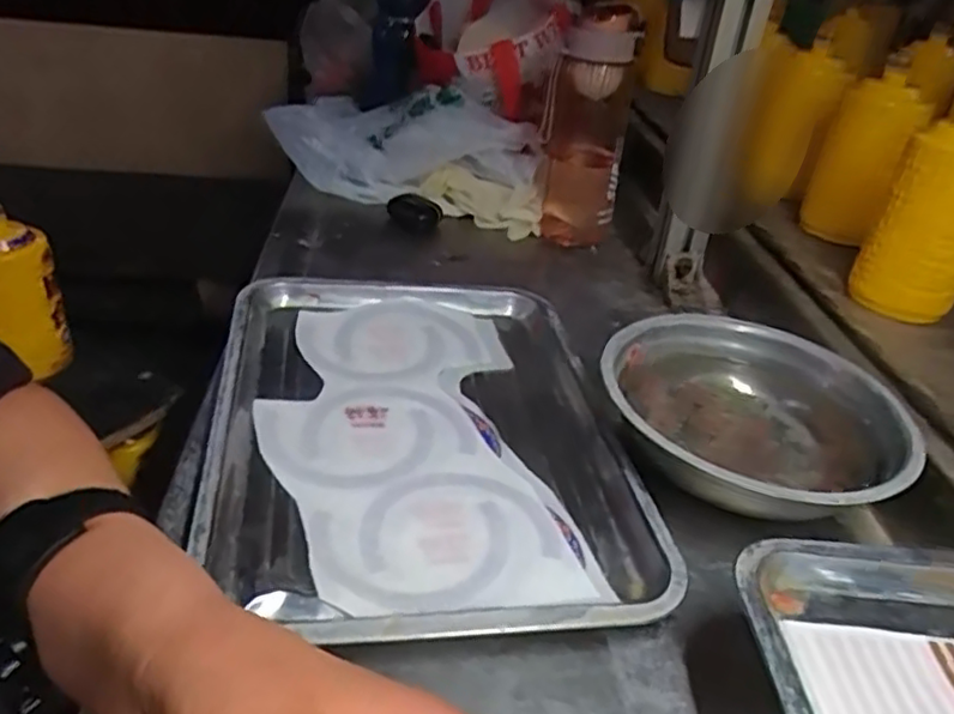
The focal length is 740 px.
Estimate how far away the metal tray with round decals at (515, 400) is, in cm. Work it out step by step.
Opposite edges: (186, 546), (679, 549)
True size ≈ 33.0 cm
Size in the image = √((679 - 186)² + (549 - 546)²) = 493 px
Depth = focal length · true size / size in the image = 740 · 33.0 / 493 = 49.5 cm
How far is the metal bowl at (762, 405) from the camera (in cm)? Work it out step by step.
Opposite edges: (599, 362), (924, 470)
True size ≈ 23.3 cm
Size in the image = √((924 - 599)² + (470 - 362)²) = 342 px
Depth = focal length · true size / size in the image = 740 · 23.3 / 342 = 50.4 cm
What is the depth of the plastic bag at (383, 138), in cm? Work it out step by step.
Opposite edges: (284, 152), (535, 128)
True size ≈ 28.5 cm
Size in the image = √((535 - 284)² + (152 - 128)²) = 252 px
Depth = focal length · true size / size in the image = 740 · 28.5 / 252 = 83.7 cm
